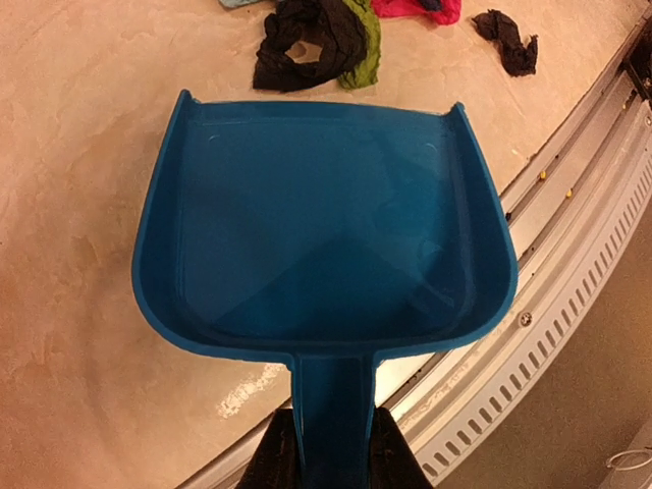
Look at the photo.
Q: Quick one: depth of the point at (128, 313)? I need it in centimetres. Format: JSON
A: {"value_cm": 17.9}
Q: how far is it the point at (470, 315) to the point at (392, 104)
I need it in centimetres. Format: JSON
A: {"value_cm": 14.6}
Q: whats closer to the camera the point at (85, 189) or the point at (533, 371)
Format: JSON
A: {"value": "point at (85, 189)"}
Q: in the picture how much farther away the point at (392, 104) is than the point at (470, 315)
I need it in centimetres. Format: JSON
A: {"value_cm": 9.6}
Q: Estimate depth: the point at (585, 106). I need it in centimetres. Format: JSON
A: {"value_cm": 24.1}
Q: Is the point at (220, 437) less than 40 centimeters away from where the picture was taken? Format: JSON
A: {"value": true}
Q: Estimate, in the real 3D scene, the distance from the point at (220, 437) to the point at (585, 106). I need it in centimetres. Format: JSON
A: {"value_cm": 37.6}
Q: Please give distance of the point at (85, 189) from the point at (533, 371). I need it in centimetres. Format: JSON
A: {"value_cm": 32.1}
